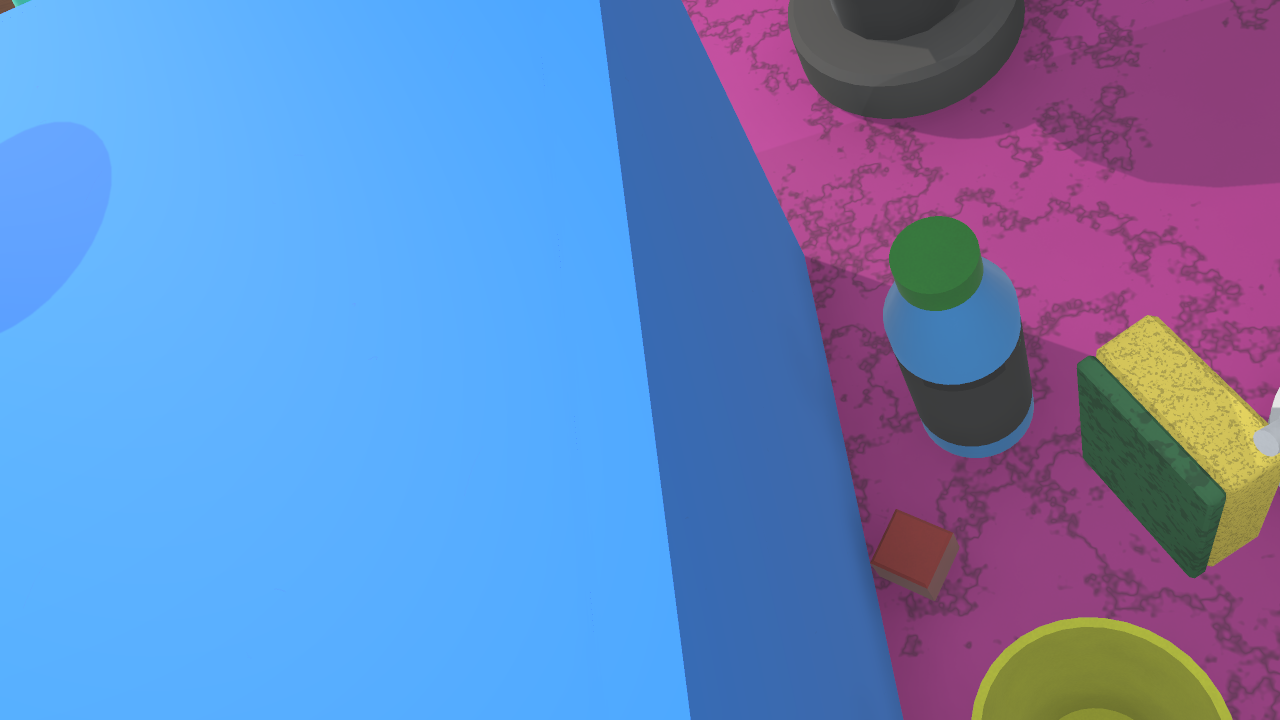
Quick one: the sponge at pixel (1175, 444) or the block at pixel (915, 554), which is farther out from the camera?
block
Is the bottle at pixel (958, 339) at less than 25 inches from the camera? Answer yes or no.
yes
Estimate depth: the spot at (419, 322). I need it in inches. Digits only.
10.0
